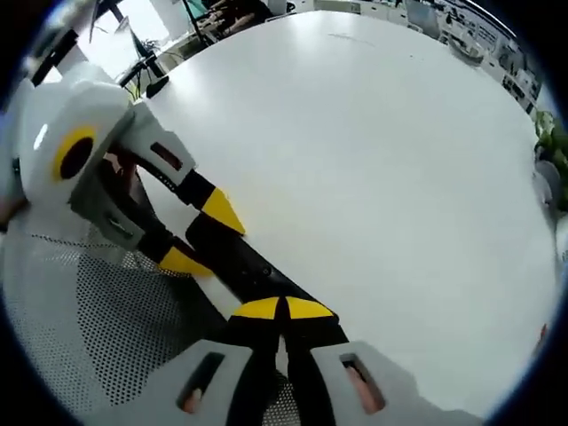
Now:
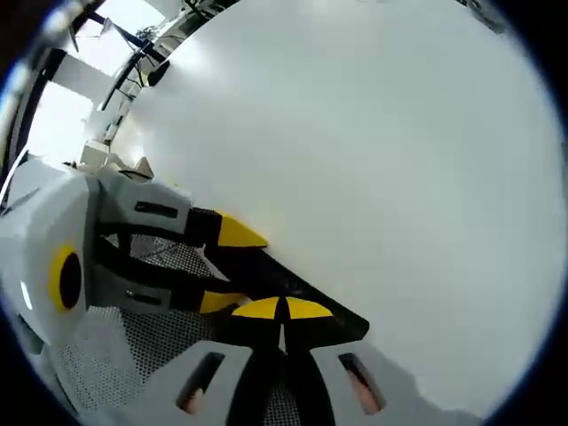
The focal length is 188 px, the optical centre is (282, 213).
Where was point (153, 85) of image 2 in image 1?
[149, 97]
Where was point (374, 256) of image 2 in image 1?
[342, 243]
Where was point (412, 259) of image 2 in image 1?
[379, 246]
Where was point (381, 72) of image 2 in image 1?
[352, 100]
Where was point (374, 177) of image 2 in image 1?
[340, 177]
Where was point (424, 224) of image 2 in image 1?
[388, 215]
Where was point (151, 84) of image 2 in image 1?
[148, 96]
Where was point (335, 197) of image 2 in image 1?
[306, 193]
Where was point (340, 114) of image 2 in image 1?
[314, 131]
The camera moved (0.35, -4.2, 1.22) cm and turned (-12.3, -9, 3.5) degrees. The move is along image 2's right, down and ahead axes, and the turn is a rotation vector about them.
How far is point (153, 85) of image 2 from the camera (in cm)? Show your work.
In image 1: (149, 97)
Lens distortion: too large to triangulate
Estimated depth ≈ 35.2 cm
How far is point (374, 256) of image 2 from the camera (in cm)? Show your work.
In image 1: (342, 243)
Lens distortion: too large to triangulate
Estimated depth ≈ 12.6 cm
